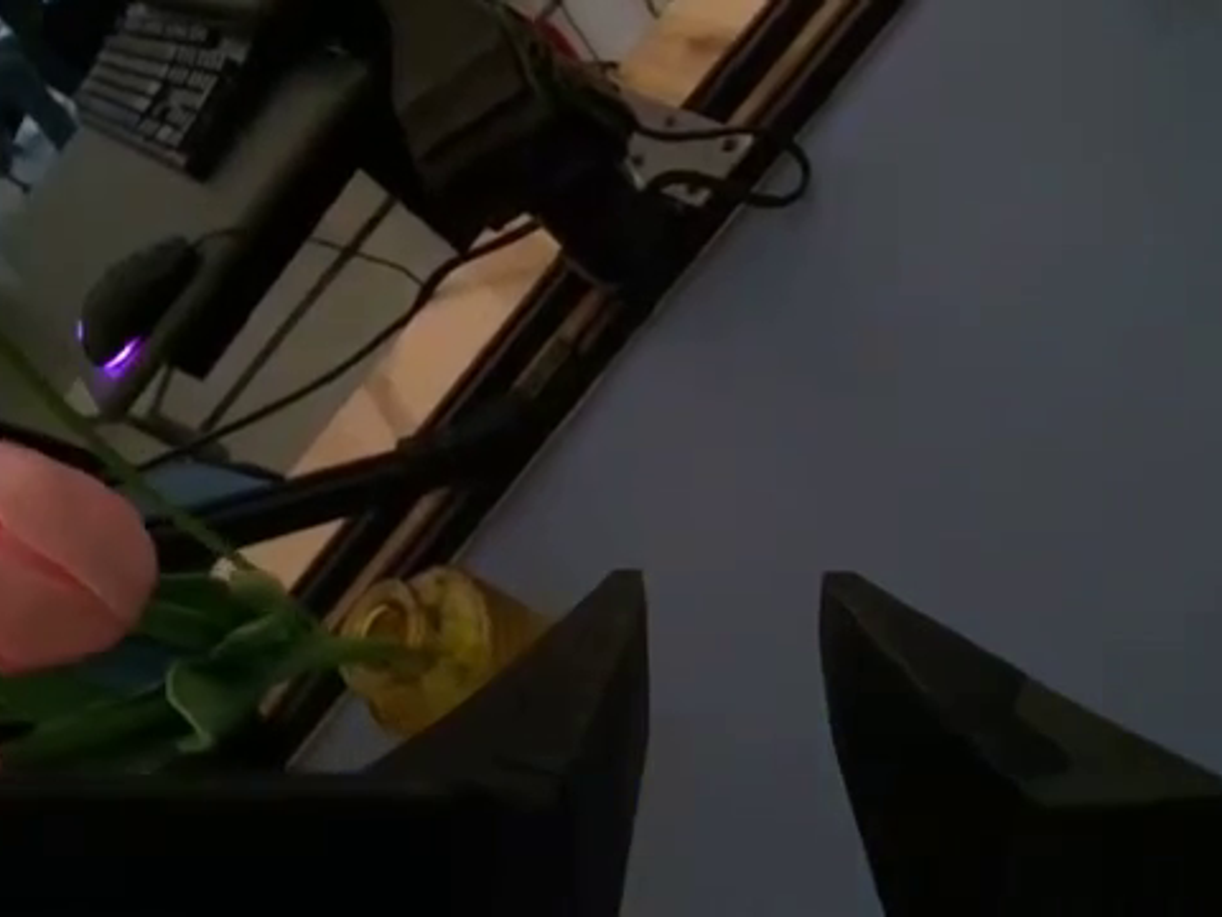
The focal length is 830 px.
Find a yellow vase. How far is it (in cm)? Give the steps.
Location: (423, 625)
Edge pixels: (355, 694), (491, 585)
Apparent size = √((491 - 355)² + (694 - 585)²) = 174 px
Physical size ≈ 7.3 cm
Distance from the camera = focal length · physical size / apparent size = 830 · 7.3 / 174 = 34.8 cm
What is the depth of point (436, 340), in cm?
55.2
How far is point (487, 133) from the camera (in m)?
0.36
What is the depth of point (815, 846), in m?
0.31
